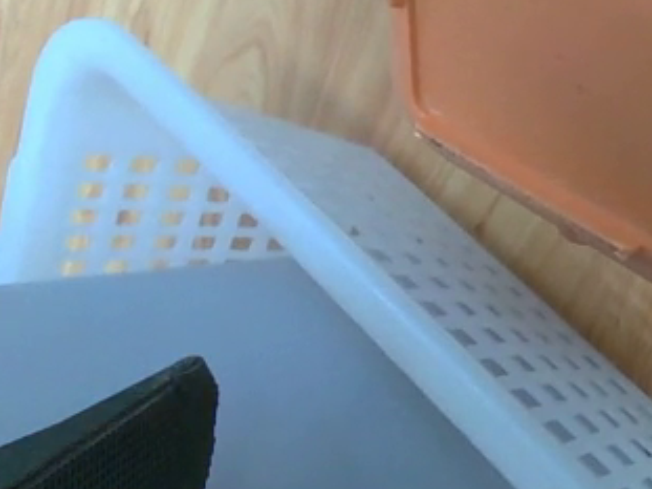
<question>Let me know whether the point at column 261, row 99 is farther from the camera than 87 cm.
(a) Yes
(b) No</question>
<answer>b</answer>
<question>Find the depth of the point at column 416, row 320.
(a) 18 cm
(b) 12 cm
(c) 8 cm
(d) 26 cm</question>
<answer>a</answer>
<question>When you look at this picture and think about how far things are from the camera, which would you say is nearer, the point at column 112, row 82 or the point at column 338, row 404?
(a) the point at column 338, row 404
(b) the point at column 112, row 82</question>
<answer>a</answer>
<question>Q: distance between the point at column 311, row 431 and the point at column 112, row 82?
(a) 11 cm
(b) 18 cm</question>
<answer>a</answer>
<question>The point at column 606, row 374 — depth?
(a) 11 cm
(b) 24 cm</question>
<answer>b</answer>
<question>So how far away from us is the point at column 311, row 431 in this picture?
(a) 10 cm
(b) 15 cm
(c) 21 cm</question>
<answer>c</answer>
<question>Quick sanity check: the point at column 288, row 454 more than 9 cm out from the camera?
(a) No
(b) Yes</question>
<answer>b</answer>
